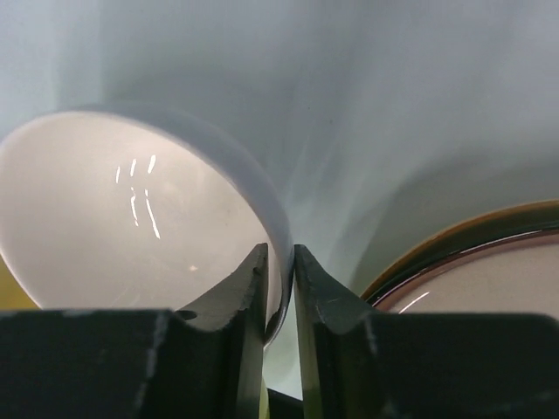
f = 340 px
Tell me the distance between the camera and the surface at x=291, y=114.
6.1 in
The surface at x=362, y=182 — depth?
6.3 in
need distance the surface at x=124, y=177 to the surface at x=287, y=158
3.1 in
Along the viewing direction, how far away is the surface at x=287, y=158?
6.4 in
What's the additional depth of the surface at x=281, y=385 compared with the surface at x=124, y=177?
3.2 in
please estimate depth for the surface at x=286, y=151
6.4 in
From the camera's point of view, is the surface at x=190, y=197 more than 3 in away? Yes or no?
Yes
